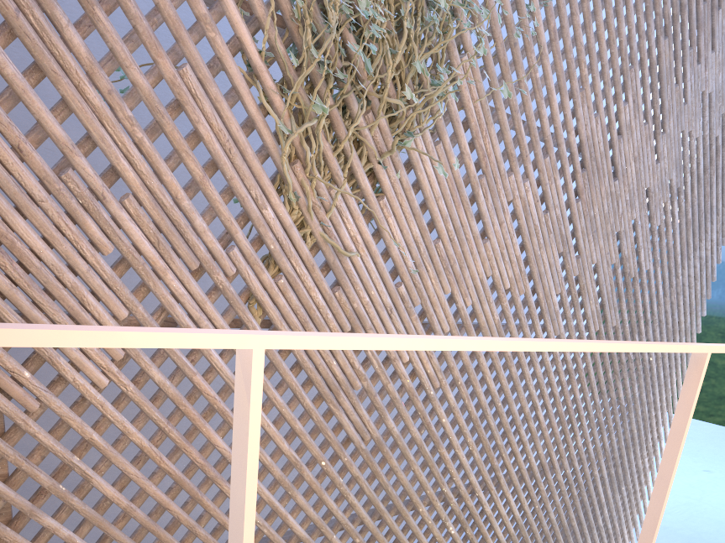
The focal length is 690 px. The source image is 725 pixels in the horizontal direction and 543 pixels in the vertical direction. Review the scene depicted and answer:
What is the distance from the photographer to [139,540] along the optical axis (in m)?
1.91

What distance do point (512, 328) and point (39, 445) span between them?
2059 millimetres

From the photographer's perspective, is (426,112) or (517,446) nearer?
(426,112)

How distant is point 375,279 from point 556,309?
1.28 meters

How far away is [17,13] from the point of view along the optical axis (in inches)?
64.3

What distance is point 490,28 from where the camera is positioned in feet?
9.45

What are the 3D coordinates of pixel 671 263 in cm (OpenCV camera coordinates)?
(180, -3, 432)

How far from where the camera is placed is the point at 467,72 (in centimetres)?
250

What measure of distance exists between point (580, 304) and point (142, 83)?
254cm

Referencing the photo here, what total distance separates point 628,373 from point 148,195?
11.1 feet

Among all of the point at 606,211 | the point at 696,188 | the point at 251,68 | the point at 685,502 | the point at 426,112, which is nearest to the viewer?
the point at 251,68

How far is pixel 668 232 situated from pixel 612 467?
4.54ft

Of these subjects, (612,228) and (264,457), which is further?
(612,228)

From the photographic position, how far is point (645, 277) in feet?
13.4

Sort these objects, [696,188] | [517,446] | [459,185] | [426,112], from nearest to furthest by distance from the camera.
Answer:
1. [426,112]
2. [459,185]
3. [517,446]
4. [696,188]

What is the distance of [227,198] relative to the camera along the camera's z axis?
2082 millimetres

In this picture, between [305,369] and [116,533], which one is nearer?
[116,533]

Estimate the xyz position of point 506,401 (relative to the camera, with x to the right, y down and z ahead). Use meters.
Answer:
(0.67, 0.57, 3.23)

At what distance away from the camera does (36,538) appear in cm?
170

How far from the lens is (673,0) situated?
3.75 m

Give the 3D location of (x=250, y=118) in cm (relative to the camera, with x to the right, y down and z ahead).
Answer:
(-29, -37, 208)

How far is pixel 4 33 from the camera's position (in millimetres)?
1673

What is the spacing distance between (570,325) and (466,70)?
1.38 meters
